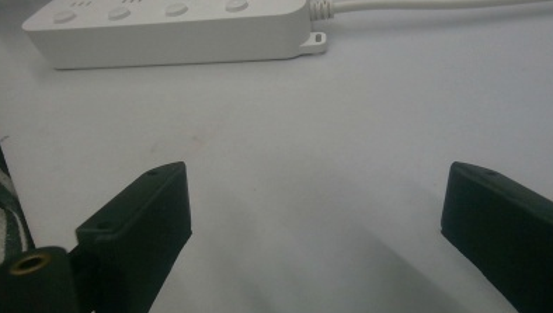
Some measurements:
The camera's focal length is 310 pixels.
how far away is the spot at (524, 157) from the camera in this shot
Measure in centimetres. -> 13.6
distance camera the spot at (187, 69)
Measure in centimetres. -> 21.5
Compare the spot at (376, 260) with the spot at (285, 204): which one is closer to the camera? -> spot at (376, 260)
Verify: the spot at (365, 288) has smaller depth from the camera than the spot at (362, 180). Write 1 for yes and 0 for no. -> 1
